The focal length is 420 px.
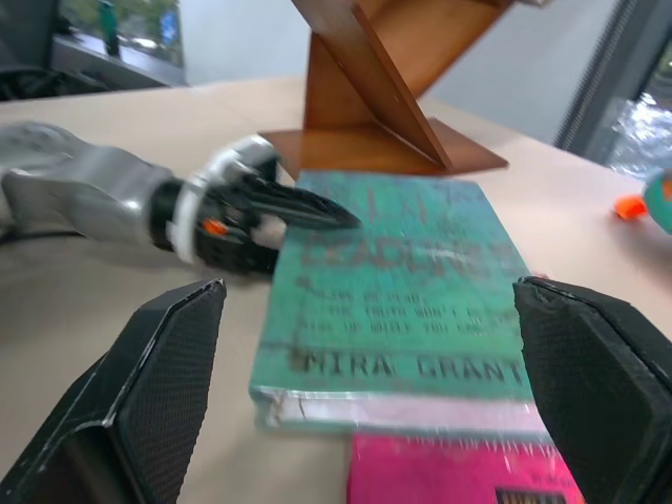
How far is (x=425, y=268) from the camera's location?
10.10 inches

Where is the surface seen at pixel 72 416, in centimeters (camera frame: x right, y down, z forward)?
(-3.6, 2.3, 5.7)

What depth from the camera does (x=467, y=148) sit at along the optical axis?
1.785ft

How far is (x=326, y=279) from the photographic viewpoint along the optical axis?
0.796ft

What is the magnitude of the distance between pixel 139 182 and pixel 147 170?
0.041ft

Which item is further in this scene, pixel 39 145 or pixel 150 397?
pixel 39 145

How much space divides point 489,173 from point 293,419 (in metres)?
0.41

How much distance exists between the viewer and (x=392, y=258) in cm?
26.3

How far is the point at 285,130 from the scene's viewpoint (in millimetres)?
529

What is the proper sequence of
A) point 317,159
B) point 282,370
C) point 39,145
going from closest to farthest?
1. point 282,370
2. point 39,145
3. point 317,159

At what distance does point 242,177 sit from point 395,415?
17.7 cm

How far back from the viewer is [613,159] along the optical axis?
73.6 cm

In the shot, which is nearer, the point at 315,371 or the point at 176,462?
the point at 176,462

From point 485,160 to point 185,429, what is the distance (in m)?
0.52

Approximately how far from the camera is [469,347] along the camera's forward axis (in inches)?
8.13

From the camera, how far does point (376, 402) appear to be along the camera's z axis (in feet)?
0.60

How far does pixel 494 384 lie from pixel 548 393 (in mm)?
114

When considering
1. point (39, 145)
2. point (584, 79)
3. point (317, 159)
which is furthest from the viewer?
point (584, 79)

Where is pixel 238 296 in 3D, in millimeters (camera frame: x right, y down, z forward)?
(-64, 32, 289)

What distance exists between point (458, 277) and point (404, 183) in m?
0.12

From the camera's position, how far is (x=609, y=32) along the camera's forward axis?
2.157ft

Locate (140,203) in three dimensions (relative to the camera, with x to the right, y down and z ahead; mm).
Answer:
(-121, -30, 262)

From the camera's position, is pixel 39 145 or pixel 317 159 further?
pixel 317 159
